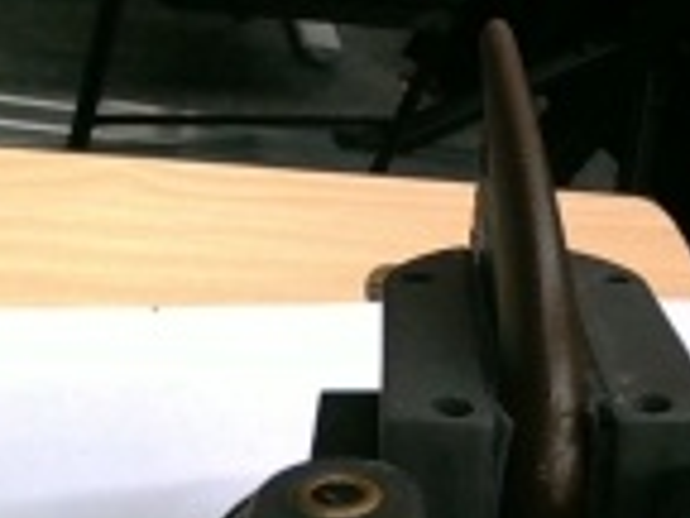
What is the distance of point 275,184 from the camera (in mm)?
545

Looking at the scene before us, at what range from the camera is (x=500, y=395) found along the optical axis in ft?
0.294

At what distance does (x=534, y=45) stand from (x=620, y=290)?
59.84 inches

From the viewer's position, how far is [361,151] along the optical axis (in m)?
1.566

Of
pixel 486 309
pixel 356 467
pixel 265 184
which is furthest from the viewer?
pixel 265 184

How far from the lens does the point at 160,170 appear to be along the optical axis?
515 mm

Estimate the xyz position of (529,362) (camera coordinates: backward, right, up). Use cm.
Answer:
(-8.8, 1.6, -0.9)

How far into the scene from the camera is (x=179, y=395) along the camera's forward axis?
16.39 inches

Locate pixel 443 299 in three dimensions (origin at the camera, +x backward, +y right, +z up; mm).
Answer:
(-110, 11, -4)

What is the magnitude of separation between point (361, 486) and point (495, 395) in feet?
0.061

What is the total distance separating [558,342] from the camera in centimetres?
8.8

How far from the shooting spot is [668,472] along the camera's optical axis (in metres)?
0.081

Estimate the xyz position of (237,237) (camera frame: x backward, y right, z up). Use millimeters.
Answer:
(-510, -50, 10)

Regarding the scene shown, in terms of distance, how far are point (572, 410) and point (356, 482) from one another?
0.021 m

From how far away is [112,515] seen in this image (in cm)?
37.4

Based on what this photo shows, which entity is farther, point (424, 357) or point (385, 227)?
point (385, 227)

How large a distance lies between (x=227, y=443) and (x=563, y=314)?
334mm

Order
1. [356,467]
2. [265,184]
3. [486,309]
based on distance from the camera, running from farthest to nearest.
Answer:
[265,184] > [486,309] > [356,467]

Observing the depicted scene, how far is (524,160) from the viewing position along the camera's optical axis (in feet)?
0.344

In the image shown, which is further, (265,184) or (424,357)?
(265,184)

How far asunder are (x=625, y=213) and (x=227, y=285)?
30.4 centimetres

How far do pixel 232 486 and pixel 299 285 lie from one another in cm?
13.3
